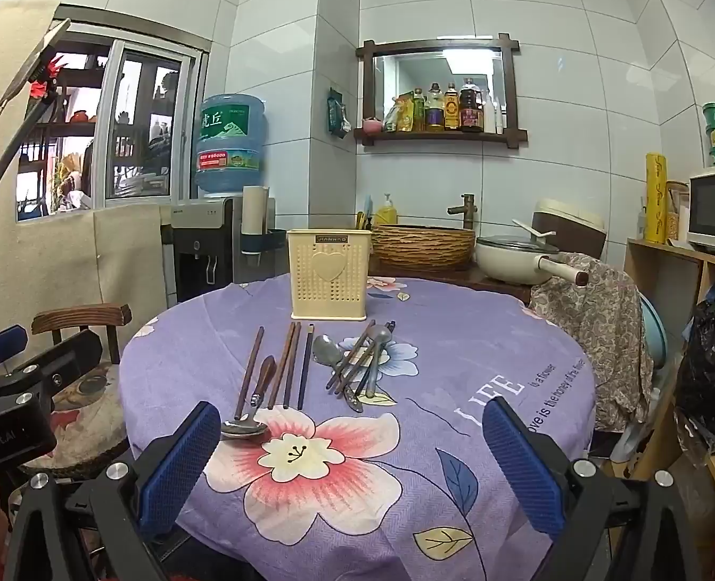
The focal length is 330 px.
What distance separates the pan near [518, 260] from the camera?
87.1 centimeters
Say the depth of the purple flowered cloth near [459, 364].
39.2 centimeters
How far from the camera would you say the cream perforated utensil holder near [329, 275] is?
55.8 centimeters
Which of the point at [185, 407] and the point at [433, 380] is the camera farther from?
The point at [433, 380]
